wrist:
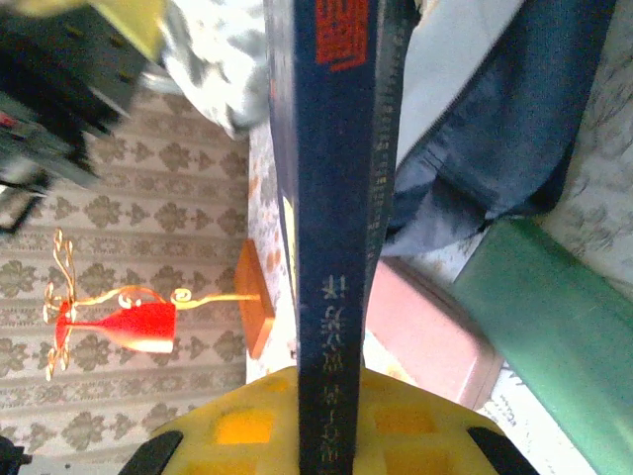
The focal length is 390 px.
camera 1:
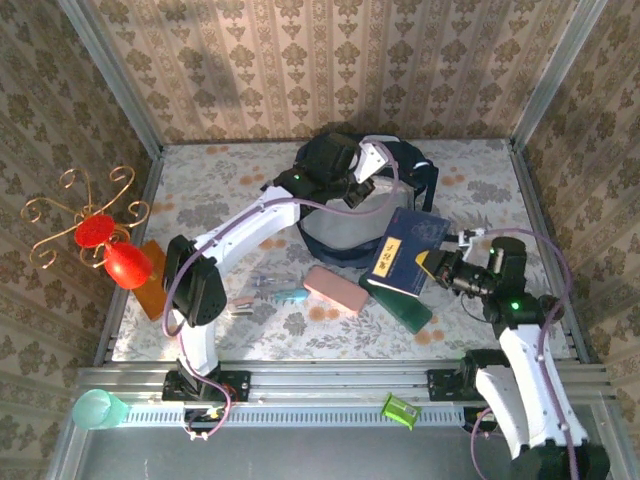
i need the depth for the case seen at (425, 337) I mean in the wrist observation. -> 29.3 cm
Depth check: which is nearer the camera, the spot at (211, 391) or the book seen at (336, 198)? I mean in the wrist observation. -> the book seen at (336, 198)
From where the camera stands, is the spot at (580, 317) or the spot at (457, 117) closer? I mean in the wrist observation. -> the spot at (580, 317)
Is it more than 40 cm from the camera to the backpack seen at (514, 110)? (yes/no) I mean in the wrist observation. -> no
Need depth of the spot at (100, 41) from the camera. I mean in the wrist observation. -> 18.3 cm
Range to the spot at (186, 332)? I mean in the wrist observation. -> 82.5 cm
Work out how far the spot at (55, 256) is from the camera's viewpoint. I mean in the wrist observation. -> 73.3 cm
